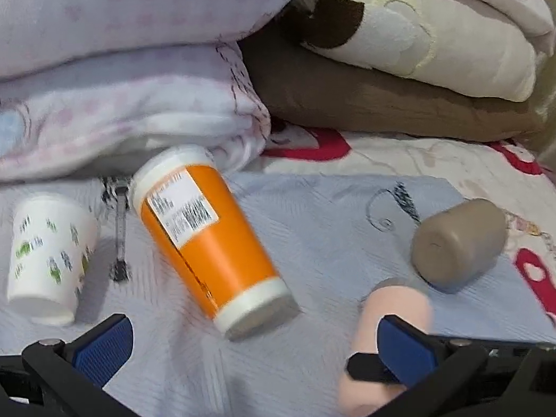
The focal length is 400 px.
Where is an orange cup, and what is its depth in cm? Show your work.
Position in the image: (180, 196)
Endpoints: (171, 262), (246, 219)
Apparent size = √((246 - 171)² + (262 - 219)²) = 86 px
Actual size ≈ 6.5 cm
Depth = focal length × actual size / apparent size = 400 × 6.5 / 86 = 30.2 cm
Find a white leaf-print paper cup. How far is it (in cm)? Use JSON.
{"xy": [55, 232], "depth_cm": 26.0}
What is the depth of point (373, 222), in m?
0.43
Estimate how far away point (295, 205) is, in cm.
41.4
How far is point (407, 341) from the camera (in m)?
0.12
